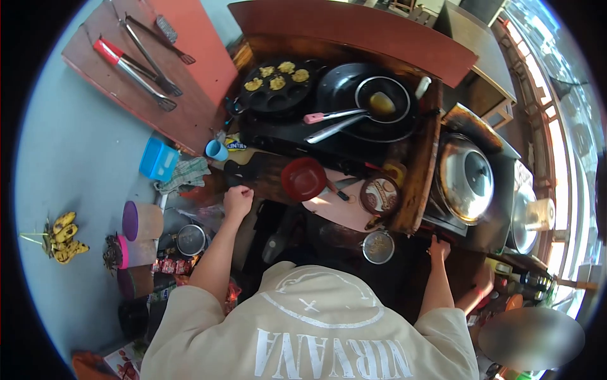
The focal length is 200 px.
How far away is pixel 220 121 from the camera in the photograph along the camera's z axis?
2.378 feet

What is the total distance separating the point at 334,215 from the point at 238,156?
455 millimetres

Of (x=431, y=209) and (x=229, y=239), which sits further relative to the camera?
(x=431, y=209)

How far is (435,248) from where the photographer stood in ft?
1.881

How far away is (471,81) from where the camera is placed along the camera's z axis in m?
1.135

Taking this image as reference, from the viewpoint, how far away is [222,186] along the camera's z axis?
3.233 feet

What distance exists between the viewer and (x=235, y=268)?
124.2 cm

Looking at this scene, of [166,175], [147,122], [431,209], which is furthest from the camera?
[431,209]

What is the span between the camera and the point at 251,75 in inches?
25.00

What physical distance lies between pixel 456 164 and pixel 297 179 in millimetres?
578

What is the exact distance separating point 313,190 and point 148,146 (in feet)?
2.091

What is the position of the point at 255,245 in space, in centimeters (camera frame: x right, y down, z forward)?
(-39.3, 33.0, 124.0)

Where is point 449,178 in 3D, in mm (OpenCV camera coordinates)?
(440, -59, 517)

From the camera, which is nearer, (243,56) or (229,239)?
(229,239)

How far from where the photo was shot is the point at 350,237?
83.4 centimetres

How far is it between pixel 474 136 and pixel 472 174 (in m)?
0.185

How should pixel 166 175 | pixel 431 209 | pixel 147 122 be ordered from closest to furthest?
pixel 147 122 → pixel 166 175 → pixel 431 209

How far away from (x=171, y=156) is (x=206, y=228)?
18.83 inches

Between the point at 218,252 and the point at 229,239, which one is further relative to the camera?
the point at 229,239

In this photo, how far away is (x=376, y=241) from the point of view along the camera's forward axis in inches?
25.34

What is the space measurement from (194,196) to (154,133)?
0.350 m

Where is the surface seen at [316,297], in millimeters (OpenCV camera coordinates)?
(6, 177, 310)

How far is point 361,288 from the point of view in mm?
392
